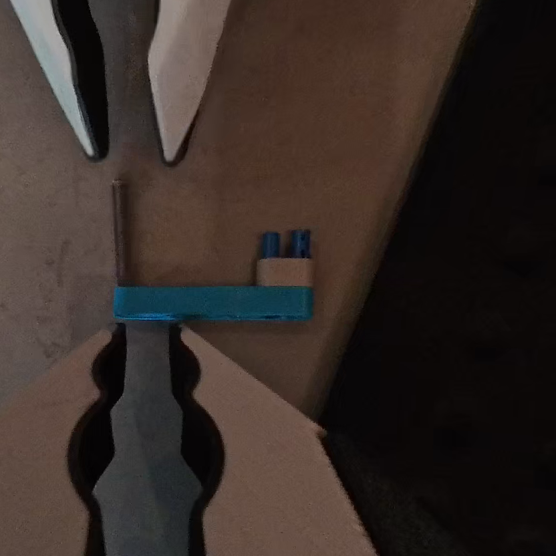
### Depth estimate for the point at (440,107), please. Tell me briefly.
171 mm or so.

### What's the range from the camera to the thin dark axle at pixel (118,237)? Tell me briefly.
Approximately 155 mm.

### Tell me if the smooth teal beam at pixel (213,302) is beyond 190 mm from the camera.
no

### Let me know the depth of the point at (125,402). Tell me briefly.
The point at (125,402) sits about 146 mm away.

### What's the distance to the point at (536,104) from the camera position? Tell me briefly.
Around 157 mm.

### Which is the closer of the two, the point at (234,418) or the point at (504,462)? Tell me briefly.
The nearer one is the point at (234,418).

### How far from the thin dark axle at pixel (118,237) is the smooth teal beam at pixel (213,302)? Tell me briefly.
Somewhere around 34 mm.

